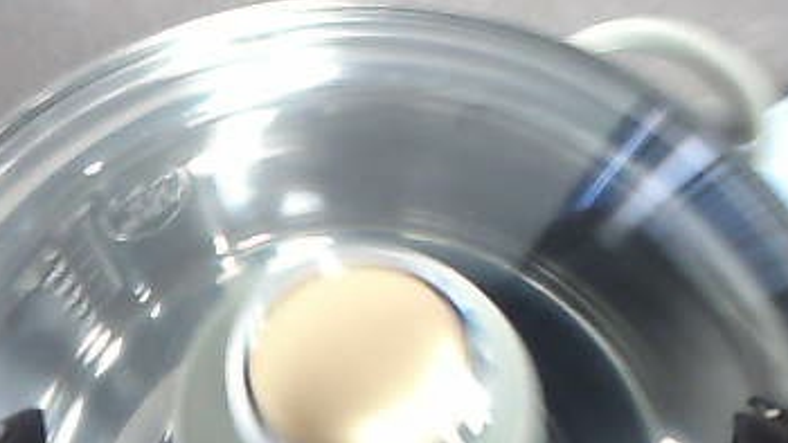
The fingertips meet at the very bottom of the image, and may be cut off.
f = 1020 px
Tell me whether the lid at x=109, y=255 is left or right of the end effector. Tell me briefly.

Easy: left.

Along the gripper's forward direction, how far do the fingertips have left to the lid at x=109, y=255? Report lengths in mm. Answer in a sentence.

It's 145 millimeters.

